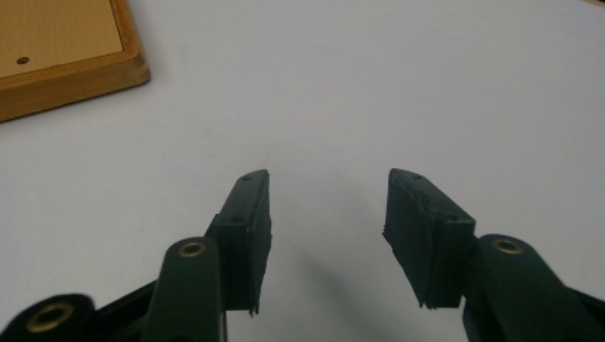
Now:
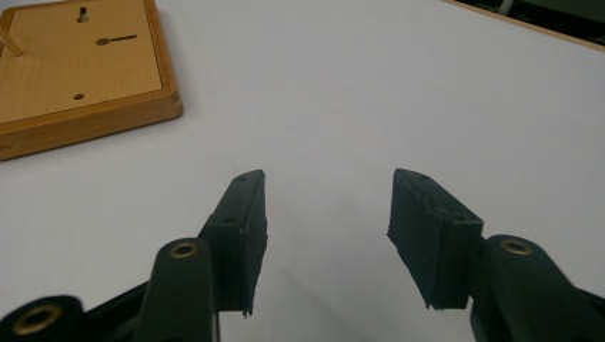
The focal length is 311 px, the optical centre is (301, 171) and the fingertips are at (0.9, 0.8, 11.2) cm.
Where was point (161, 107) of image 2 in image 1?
[124, 73]
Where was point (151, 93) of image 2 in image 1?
[111, 56]
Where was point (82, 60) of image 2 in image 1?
[23, 16]
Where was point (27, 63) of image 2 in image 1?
out of view
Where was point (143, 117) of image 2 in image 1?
[104, 84]
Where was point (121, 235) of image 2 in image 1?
[92, 224]
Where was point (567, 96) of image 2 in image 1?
[564, 62]
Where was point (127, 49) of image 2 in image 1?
[78, 3]
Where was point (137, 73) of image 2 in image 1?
[92, 32]
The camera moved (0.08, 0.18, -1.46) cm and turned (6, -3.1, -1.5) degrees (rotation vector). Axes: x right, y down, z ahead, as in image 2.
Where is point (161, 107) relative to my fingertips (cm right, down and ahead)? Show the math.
Match in image 1: (124, 73)
Lens distortion: small
Corrected for the turn = (124, 73) rotated by (-6, 3.1, 1.5) degrees = (152, 106)
Shift in x = 152 - 161 = -9 px, too small to triangulate
Depth by eye ≈ 20.1 cm
Right of the camera = (x - centre x) * depth / focal length = (161 - 301) * 20.1 / 311 = -9.0 cm
Down from the camera = (y - centre y) * depth / focal length = (107 - 171) * 20.1 / 311 = -4.1 cm
From the fingertips = (right, down, depth) - fingertips = (-9.0, -4.1, 20.1) - (0.9, 0.8, 11.2) = (-9.9, -4.9, 8.9) cm
Between the fingers? no
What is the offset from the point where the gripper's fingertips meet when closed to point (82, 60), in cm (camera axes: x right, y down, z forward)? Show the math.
Match in image 1: (23, 16)
Lens distortion: small, but there's too little parallax to triangulate reliably
Depth by eye ≈ 21.9 cm
Right of the camera ≈ -15.6 cm
Down from the camera ≈ -8.0 cm
From the fingertips = (right, down, depth) - fingertips = (-15.6, -8.0, 21.9) - (0.9, 0.8, 11.2) = (-16.5, -8.8, 10.7) cm
Between the fingers? no
